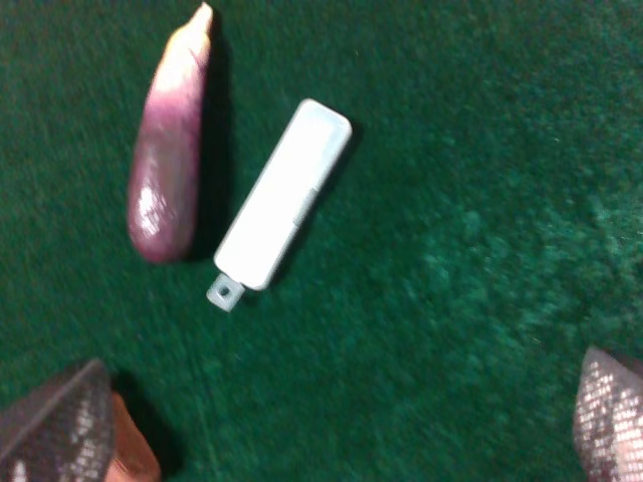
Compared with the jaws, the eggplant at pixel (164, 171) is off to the left.
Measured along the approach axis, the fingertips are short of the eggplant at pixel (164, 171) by 27.1 cm.
